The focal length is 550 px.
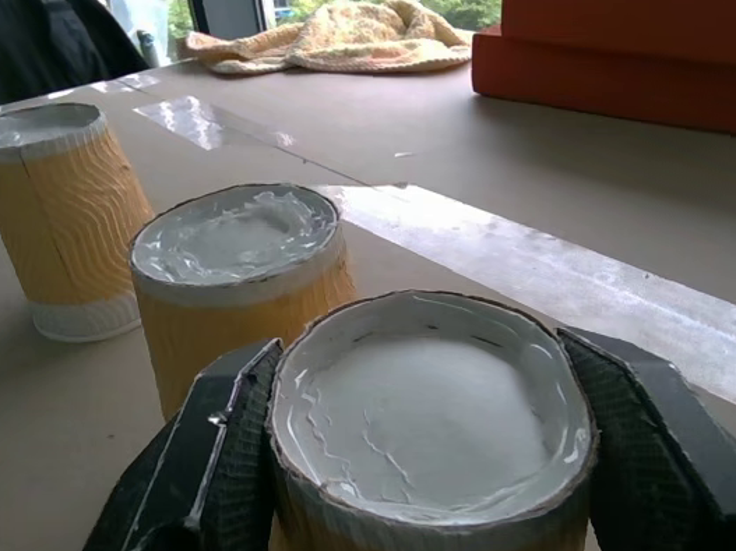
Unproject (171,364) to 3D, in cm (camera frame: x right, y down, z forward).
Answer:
(-4.8, 2.2, 13.3)

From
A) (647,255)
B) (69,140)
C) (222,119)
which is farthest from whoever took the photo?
(222,119)

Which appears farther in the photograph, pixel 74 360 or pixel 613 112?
pixel 613 112

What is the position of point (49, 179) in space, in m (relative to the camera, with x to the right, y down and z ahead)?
(-0.118, -0.036, 0.203)

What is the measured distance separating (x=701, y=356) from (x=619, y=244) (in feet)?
0.261

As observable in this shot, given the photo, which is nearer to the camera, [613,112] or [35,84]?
[613,112]

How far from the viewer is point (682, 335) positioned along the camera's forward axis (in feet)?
0.686

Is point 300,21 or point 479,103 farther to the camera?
point 300,21

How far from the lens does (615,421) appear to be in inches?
3.09

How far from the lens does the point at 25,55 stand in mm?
790

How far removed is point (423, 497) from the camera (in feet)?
0.234

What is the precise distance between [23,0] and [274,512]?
0.949m

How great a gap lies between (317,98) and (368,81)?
0.061 meters

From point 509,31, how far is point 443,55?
0.136 metres

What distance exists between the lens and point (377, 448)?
79 millimetres

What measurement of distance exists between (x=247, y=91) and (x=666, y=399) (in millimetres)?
540

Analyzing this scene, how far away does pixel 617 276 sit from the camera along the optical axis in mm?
244

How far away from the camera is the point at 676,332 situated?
0.210m

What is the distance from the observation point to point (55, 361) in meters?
0.229

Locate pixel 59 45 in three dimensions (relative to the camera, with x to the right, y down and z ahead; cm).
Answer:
(-44.6, -33.3, 79.9)

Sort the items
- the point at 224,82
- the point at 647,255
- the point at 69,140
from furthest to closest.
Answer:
the point at 224,82, the point at 647,255, the point at 69,140

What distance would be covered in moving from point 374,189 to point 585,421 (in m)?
0.271

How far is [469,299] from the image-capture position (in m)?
0.103
